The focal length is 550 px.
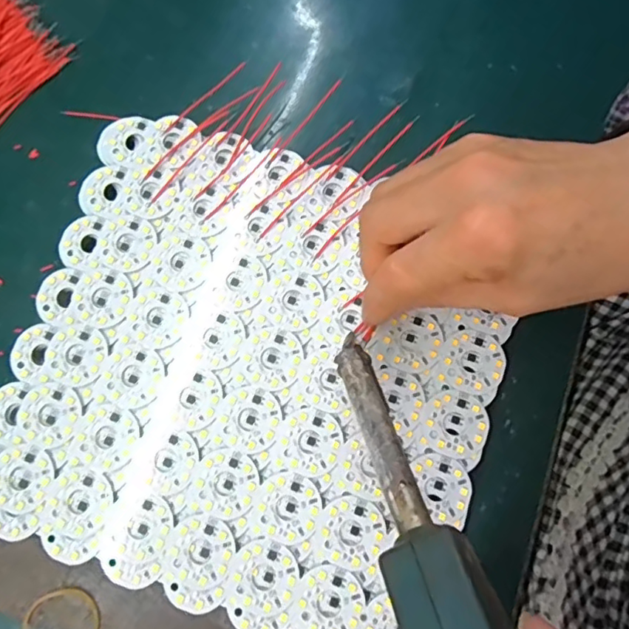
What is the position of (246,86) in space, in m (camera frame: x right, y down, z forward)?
(-0.041, -0.136, 0.320)

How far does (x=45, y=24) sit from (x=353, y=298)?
253mm

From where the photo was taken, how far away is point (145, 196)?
28.9 centimetres

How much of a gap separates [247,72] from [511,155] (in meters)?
0.185

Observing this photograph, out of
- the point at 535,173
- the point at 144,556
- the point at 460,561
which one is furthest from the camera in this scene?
the point at 144,556

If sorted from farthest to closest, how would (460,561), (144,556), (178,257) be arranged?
(178,257) > (144,556) > (460,561)

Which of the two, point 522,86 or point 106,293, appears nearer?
point 106,293

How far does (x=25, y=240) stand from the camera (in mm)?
304

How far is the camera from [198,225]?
0.940ft

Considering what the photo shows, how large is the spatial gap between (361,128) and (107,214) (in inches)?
5.92

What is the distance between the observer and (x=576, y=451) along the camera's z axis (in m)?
0.328

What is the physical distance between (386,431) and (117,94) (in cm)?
25.1

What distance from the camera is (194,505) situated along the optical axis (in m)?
0.262

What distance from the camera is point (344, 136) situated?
1.022 ft

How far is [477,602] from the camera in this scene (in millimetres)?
163

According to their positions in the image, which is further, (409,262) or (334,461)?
(334,461)

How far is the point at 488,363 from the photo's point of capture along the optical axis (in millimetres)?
271

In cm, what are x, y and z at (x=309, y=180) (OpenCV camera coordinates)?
(-0.3, -7.2, 29.0)

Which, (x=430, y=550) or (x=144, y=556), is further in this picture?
(x=144, y=556)

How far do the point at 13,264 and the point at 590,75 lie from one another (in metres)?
0.347

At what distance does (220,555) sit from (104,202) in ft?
0.615

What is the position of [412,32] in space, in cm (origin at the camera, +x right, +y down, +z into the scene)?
(5.9, -17.0, 32.3)

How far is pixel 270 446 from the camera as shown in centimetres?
26.6
